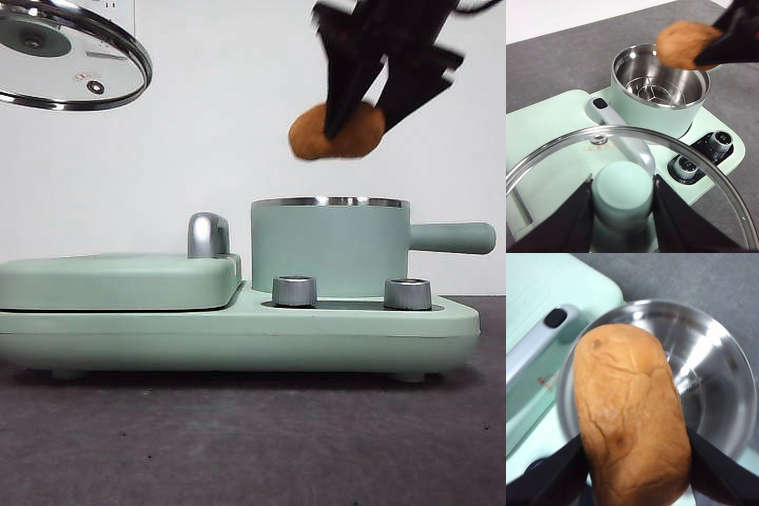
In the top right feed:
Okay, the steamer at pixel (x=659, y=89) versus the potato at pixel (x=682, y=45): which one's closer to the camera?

the potato

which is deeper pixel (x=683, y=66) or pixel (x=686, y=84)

pixel (x=686, y=84)

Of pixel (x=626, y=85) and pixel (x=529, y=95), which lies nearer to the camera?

pixel (x=626, y=85)

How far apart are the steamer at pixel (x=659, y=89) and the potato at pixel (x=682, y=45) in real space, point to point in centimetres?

roughly 15.4 centimetres

